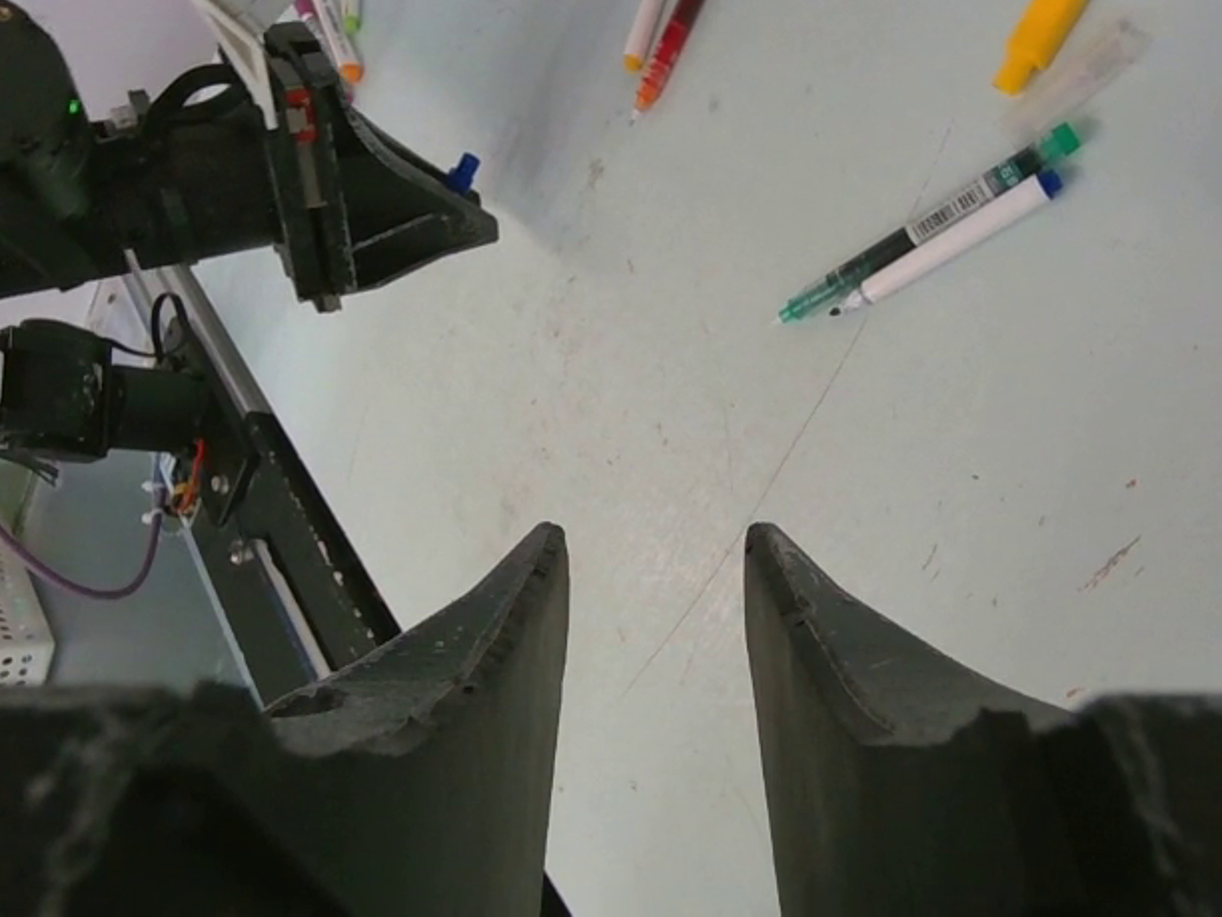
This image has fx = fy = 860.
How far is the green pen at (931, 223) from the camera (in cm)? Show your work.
True size: about 11.5 cm
Opposite edges: (780, 319), (1075, 133)
Size in the image = sqrt((1075 - 780)^2 + (319 - 133)^2) = 349 px
Depth = focal length * true size / size in the image = 860 * 11.5 / 349 = 28.3 cm
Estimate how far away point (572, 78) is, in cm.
43.1
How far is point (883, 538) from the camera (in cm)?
30.2
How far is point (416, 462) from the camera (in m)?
0.486
